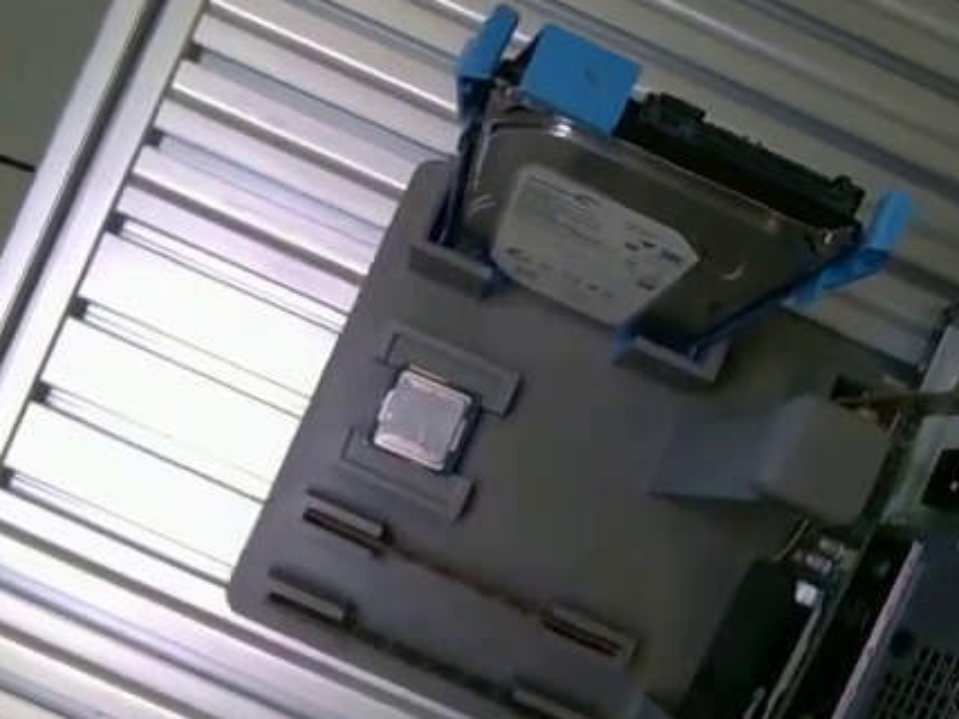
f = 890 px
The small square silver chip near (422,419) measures 3.5 centimeters across.
